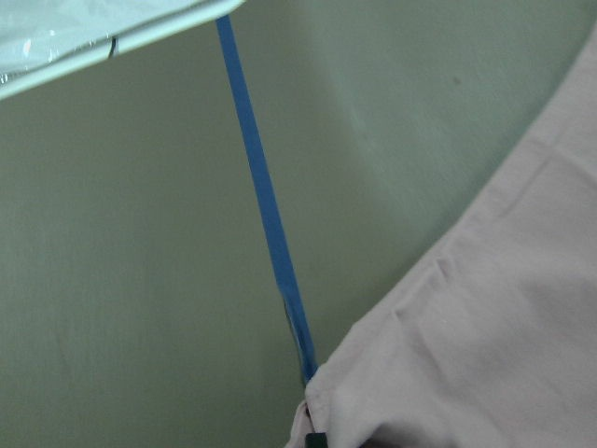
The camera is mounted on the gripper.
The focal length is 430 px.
[request] From where this photo was taken, how far away is point (488,366) (cm)? Answer in a sentence.
[reply] Point (488,366) has a depth from the camera of 18cm.
[request] Which lies at a shorter distance from the camera: point (258,224) or point (281,77)? Answer in a sentence.
[reply] From the camera's viewpoint, the closer of point (258,224) and point (281,77) is point (258,224).
[request] What depth would a depth sensor at the camera report for point (343,359) (cm)? Answer in a sentence.
[reply] From the viewpoint of this photo, point (343,359) is 19cm away.
